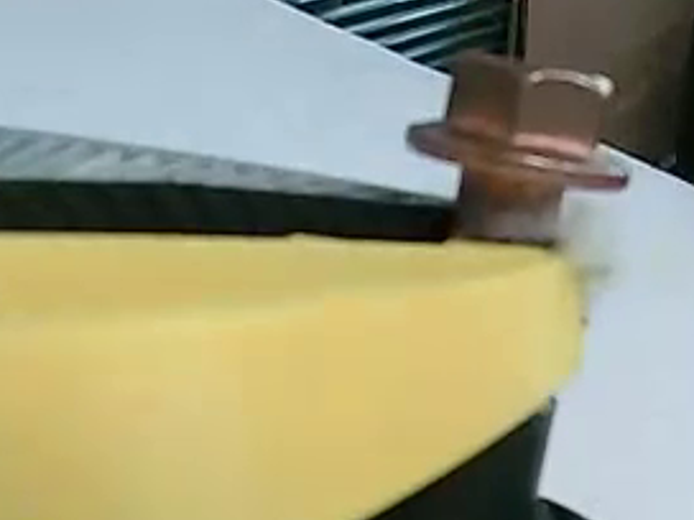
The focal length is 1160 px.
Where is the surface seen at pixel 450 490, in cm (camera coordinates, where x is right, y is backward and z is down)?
(1.0, -10.9, 2.2)

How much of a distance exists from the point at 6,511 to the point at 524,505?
66mm

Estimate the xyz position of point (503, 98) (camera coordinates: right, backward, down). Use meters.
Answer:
(0.015, -0.108, -0.015)

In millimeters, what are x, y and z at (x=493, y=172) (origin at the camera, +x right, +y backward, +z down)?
(14, -108, -8)

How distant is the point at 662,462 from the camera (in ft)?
1.06

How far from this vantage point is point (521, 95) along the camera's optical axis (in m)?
0.11

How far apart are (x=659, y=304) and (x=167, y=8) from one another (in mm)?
294

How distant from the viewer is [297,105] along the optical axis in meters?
0.49

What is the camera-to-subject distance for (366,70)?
20.96 inches

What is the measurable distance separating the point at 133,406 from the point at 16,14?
51.1 centimetres

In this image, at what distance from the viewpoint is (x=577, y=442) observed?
32.6 cm

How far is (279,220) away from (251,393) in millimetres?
37

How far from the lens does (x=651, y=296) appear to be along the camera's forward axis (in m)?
0.40

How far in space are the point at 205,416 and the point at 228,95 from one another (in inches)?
17.24

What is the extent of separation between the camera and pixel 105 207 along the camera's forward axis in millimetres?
97

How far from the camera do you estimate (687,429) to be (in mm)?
336

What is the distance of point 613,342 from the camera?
369mm
